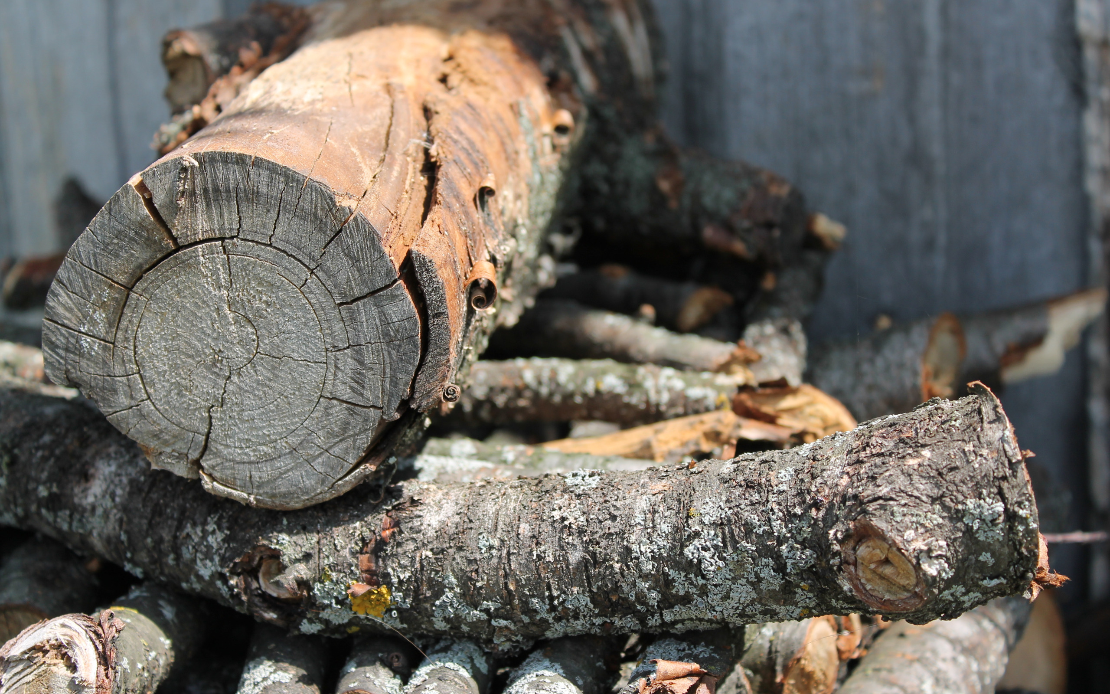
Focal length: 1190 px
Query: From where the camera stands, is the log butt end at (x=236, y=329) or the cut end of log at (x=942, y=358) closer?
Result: The log butt end.
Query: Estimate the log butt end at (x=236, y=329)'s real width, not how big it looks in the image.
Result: Around 0.197 m.
